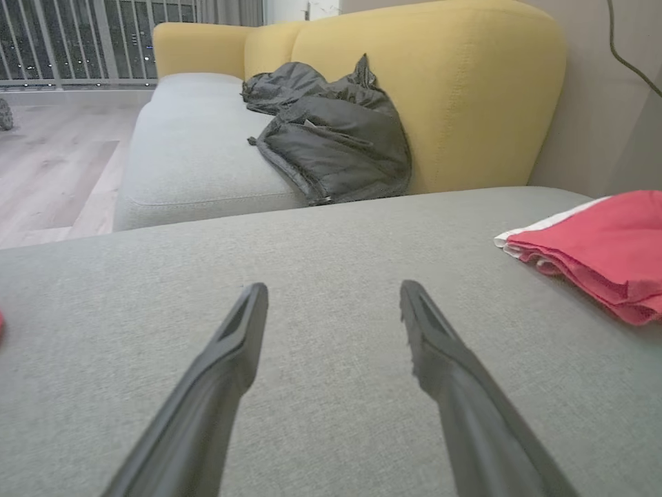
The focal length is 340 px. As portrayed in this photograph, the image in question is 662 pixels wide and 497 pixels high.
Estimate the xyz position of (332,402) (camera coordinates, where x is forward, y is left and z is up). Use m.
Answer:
(0.204, -0.001, -0.091)

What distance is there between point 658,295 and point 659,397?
0.075 meters

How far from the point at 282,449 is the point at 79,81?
390.9 centimetres

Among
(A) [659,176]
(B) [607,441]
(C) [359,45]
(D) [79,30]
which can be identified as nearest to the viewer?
(B) [607,441]

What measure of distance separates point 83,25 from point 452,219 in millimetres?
3764

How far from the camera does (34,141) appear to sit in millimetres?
1879

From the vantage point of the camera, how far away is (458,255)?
351mm

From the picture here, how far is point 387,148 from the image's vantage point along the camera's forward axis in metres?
0.657

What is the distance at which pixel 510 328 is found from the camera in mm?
266

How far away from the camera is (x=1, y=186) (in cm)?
134.4

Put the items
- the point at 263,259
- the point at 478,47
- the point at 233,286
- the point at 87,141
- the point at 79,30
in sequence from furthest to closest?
the point at 79,30
the point at 87,141
the point at 478,47
the point at 263,259
the point at 233,286

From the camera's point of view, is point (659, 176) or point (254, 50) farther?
point (254, 50)

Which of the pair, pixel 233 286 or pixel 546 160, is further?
pixel 546 160

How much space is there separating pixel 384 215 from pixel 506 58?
17.42 inches

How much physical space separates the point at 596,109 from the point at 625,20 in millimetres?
158

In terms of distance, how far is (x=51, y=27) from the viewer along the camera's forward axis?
2.671 metres

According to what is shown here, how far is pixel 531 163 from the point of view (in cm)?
75.6

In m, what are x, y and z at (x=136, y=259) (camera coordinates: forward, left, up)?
(0.321, 0.185, -0.010)

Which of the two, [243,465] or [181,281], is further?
[181,281]

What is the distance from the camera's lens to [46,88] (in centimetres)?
282.9

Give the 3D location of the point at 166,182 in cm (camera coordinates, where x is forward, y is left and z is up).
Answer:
(57.0, 28.0, 11.2)

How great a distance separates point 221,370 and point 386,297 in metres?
0.218

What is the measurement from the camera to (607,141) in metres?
0.645
